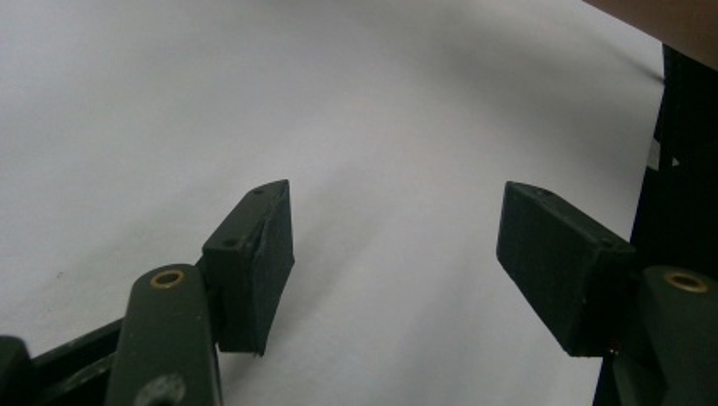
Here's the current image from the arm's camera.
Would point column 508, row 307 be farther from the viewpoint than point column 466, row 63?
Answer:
no
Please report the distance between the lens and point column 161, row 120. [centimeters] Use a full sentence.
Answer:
The estimated depth of point column 161, row 120 from the camera is 14.2 cm.
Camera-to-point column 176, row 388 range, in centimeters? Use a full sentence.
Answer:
From where the picture was taken, point column 176, row 388 is about 4.4 cm away.
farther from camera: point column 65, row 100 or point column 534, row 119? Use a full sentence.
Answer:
Of point column 65, row 100 and point column 534, row 119, the more distant from the viewpoint is point column 534, row 119.
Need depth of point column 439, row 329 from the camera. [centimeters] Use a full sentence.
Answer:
Point column 439, row 329 lies at roughly 14.7 cm from the camera.
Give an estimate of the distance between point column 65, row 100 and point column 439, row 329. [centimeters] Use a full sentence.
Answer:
The Euclidean distance from point column 65, row 100 to point column 439, row 329 measures 16.5 cm.
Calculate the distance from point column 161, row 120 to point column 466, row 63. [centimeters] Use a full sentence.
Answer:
In the real scene, point column 161, row 120 and point column 466, row 63 are separated by 17.2 cm, point to point.
